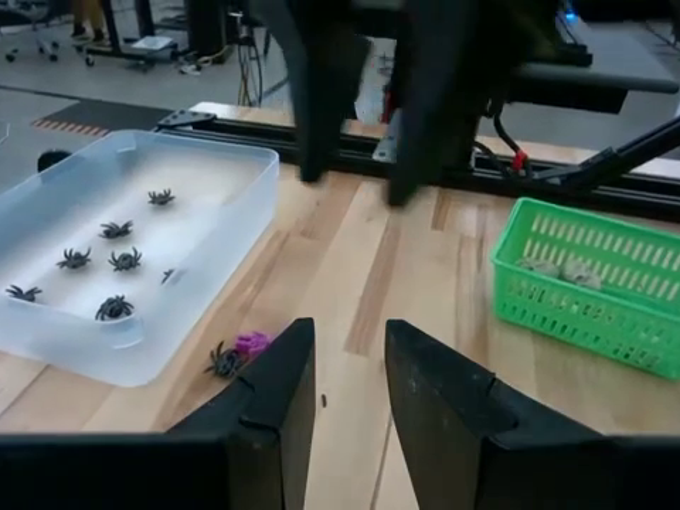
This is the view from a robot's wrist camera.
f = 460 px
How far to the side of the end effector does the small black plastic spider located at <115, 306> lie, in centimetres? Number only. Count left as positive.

16.0

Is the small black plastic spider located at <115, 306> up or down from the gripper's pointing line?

down

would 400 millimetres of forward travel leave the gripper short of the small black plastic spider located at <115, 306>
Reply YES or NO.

NO

